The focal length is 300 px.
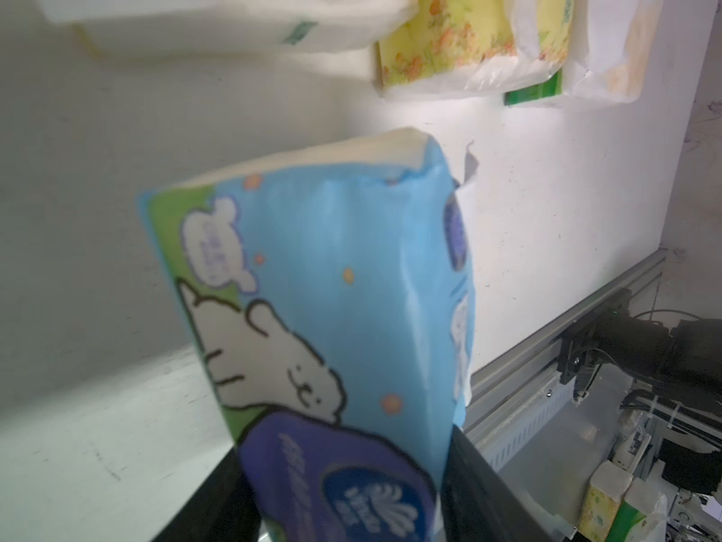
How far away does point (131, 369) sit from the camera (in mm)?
114

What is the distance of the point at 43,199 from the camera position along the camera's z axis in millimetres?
89

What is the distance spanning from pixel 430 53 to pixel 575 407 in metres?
0.522

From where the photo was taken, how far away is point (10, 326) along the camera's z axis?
0.092 metres

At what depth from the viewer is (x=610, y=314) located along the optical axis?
40.3cm

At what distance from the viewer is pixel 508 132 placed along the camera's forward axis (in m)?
0.215

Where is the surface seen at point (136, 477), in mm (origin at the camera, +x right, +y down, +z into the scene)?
(-92, 79, 124)

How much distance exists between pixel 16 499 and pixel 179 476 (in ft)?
0.166

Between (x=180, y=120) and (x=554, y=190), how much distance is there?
292 mm

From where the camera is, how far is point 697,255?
563 mm

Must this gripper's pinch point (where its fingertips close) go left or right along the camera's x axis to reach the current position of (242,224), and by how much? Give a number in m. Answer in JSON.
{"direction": "left", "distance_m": 0.019}

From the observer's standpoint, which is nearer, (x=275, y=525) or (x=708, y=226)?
(x=275, y=525)

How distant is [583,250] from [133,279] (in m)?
0.408

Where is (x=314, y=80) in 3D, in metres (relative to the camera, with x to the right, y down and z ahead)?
(-0.020, -0.076, 0.128)

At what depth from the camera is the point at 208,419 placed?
0.136m

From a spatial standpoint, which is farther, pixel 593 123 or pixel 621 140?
pixel 621 140

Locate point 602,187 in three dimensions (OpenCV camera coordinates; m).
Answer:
(0.264, -0.086, 0.336)

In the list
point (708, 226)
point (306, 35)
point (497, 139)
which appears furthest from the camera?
point (708, 226)

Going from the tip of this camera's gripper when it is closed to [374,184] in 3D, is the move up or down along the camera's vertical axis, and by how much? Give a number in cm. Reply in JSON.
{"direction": "up", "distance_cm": 6.3}

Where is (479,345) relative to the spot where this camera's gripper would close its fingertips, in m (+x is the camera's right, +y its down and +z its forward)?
(0.102, 0.010, 0.164)

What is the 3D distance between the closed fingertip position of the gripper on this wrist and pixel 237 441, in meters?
0.042

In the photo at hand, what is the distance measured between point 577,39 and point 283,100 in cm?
14.8

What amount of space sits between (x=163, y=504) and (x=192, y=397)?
0.048 meters

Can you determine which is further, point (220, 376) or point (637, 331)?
point (637, 331)

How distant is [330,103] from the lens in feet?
0.440

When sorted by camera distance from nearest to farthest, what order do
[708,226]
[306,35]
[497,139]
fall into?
[306,35] → [497,139] → [708,226]

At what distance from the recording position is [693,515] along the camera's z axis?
96.4 cm
